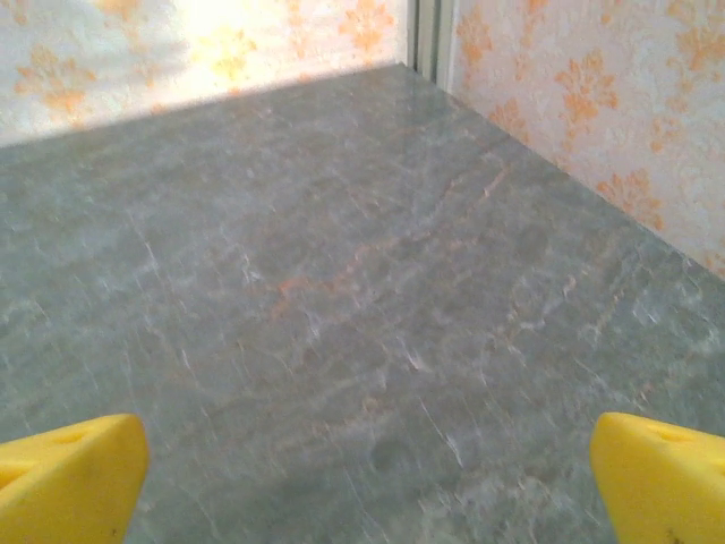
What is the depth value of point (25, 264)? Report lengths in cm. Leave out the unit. 25.6
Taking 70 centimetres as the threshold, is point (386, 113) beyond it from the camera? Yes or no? No
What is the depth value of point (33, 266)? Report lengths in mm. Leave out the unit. 255
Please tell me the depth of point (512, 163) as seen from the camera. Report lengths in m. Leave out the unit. 0.316
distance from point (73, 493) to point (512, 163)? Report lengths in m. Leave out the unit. 0.308
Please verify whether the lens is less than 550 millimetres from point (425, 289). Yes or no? Yes
